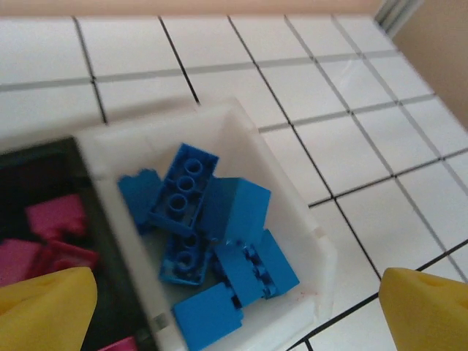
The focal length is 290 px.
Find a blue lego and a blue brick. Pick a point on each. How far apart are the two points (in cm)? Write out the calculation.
Blue lego: pixel (207, 316), depth ≈ 19.0 cm
Blue brick: pixel (236, 202), depth ≈ 18.7 cm
Gap in the image plane ≈ 7.8 cm
Depth gap = 19.0 - 18.7 = 0.3 cm
Straight-line distance = sqrt(gap in the image plane^2 + depth gap^2) = sqrt(7.8^2 + 0.3^2) = 7.8 cm
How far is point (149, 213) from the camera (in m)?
0.191
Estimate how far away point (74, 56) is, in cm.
30.8
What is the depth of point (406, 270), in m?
0.087
